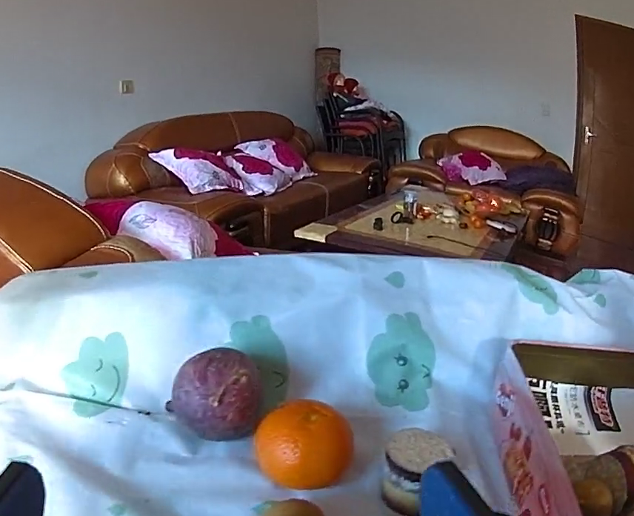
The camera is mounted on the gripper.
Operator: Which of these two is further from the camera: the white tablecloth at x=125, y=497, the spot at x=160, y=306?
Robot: spot at x=160, y=306
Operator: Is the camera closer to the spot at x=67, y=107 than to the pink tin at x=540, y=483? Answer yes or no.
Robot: No.
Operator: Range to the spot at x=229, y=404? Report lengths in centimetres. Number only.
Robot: 20.8
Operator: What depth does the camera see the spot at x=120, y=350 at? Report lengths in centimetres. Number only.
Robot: 25.7
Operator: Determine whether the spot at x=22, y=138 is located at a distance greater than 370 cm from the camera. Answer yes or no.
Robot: No.
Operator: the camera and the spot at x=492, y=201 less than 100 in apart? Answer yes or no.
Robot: Yes.
